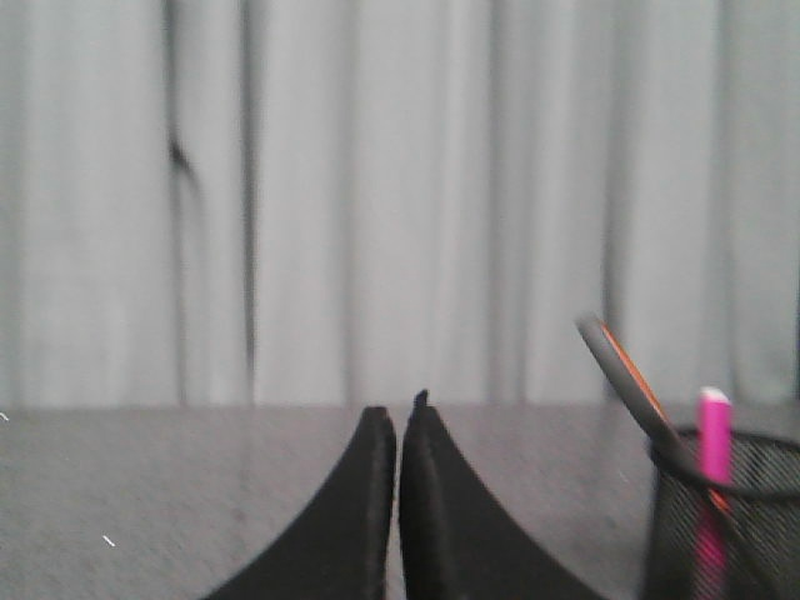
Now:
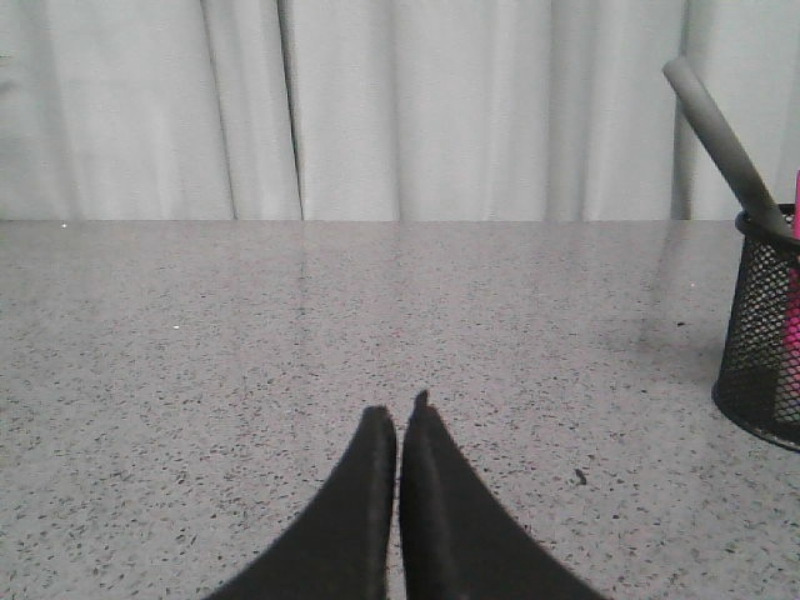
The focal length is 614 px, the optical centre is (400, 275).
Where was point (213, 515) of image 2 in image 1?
out of view
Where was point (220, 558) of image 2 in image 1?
out of view
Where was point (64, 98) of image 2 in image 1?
[23, 290]
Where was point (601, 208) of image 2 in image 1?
[541, 386]
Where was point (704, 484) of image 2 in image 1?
out of view
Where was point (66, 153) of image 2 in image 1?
[18, 342]
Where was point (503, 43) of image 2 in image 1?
[440, 244]
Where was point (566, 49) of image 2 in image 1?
[497, 248]
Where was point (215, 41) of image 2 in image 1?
[176, 240]
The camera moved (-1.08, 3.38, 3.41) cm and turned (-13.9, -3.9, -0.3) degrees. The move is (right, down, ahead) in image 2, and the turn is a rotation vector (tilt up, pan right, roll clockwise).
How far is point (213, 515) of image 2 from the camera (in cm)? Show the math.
In image 1: out of view, so can't triangulate
Depth by eye ~ 24.5 cm
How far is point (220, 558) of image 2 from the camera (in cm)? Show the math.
In image 1: out of view, so can't triangulate
Depth by eye ~ 22.5 cm
